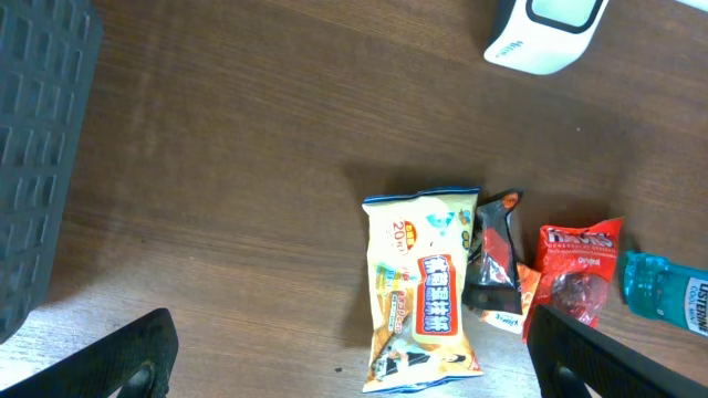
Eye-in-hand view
> In order to align with the red snack packet, should the arm translate left or right?
Right
> How far is it, along the gripper's heading, from the fingertips to the red snack packet, in cm?
Approx. 26.0 cm
